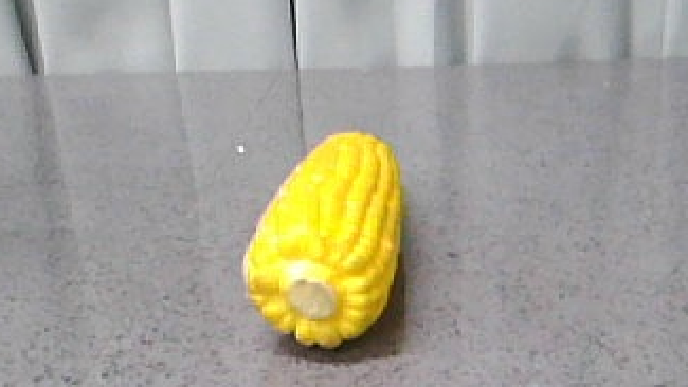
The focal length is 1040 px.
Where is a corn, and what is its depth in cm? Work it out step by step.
Position in the image: (320, 265)
Edges: (266, 209), (397, 265)
Span in the image = sqrt((397 - 266)^2 + (265 - 209)^2) = 142 px
Real span: about 5.1 cm
Depth = focal length * real span / span in the image = 1040 * 5.1 / 142 = 37.4 cm
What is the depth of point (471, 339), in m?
0.365
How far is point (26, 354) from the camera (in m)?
0.369
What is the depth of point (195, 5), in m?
0.761
